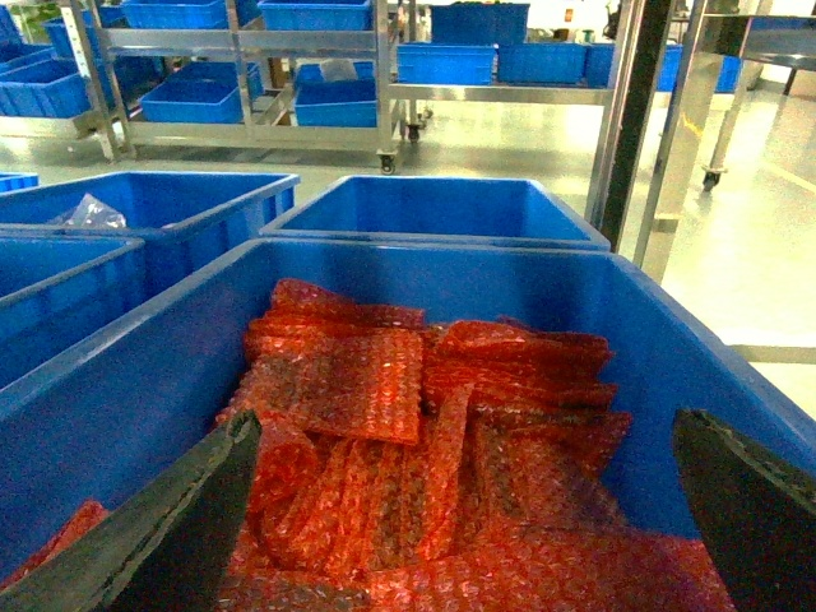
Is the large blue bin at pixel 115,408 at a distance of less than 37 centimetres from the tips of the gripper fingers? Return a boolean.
True
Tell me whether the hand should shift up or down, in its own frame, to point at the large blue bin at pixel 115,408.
Down
